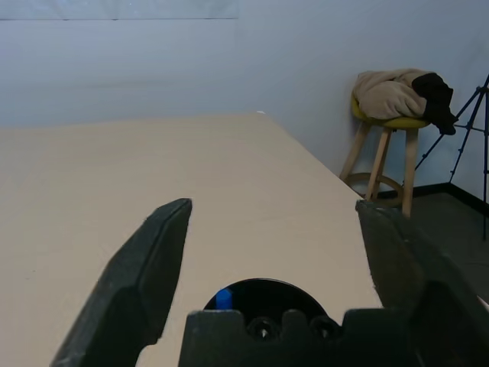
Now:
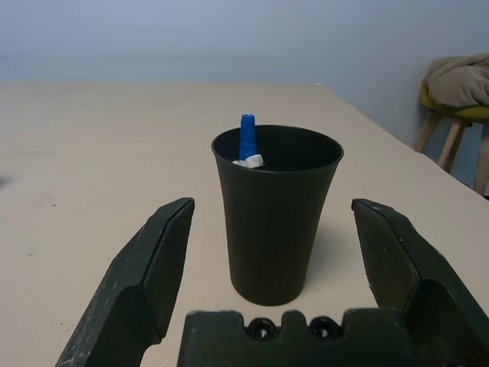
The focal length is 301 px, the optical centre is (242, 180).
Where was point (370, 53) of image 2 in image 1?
[304, 70]
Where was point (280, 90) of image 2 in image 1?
[225, 122]
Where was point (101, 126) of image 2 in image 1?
[38, 201]
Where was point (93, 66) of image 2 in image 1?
[11, 100]
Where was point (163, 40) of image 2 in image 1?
[91, 68]
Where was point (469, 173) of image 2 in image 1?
[397, 170]
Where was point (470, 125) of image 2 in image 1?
[395, 131]
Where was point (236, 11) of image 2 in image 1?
[169, 36]
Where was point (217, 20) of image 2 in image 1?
[149, 45]
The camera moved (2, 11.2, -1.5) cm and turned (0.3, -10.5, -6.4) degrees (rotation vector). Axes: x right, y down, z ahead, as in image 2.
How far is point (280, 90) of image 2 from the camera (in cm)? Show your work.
Same point in image 1: (225, 122)
Lens distortion: small
Corrected for the turn = (225, 122) rotated by (-0.3, 10.5, 6.4) degrees = (287, 125)
Disparity in y = 125 - 90 = 35 px
Pixels from centre = 125 - 180 = -55 px
Depth = (focal length * move down - pixels from centre * move ahead) / disparity = (301 * 11.2 - (-55) * (-1.5)) / 35 = (3371.2 - 82.5) / 35 = 3288.7 / 35 = 94.0 cm
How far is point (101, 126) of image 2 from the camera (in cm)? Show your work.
Same point in image 1: (38, 201)
Lens distortion: small
Corrected for the turn = (38, 201) rotated by (-0.3, 10.5, 6.4) degrees = (109, 183)
Disparity in y = 183 - 126 = 57 px
Pixels from centre = 183 - 180 = 3 px
Depth = (focal length * move down - pixels from centre * move ahead) / disparity = (301 * 11.2 - 3 * (-1.5)) / 57 = (3371.2 - (-4.5)) / 57 = 3375.7 / 57 = 59.2 cm
